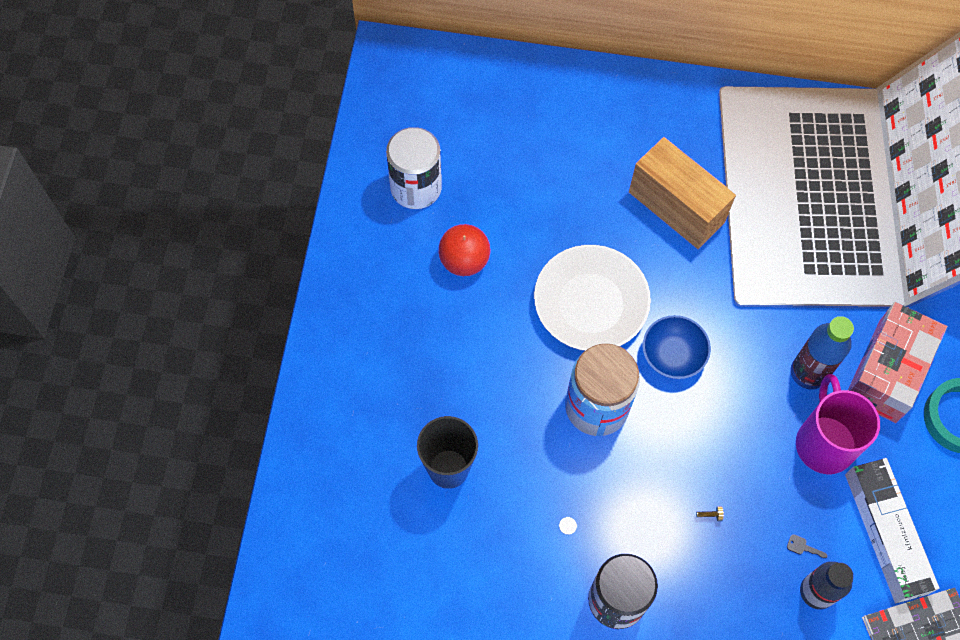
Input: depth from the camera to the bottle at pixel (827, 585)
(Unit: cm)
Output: Roughly 151 cm
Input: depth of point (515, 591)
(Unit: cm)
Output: Roughly 160 cm
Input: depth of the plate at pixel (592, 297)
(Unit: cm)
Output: Roughly 175 cm
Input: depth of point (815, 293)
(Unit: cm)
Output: Roughly 175 cm
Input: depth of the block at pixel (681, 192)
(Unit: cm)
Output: Roughly 172 cm
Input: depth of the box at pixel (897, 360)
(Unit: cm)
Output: Roughly 165 cm
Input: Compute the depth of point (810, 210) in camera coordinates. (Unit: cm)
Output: Roughly 180 cm
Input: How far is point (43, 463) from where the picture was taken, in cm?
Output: Roughly 234 cm
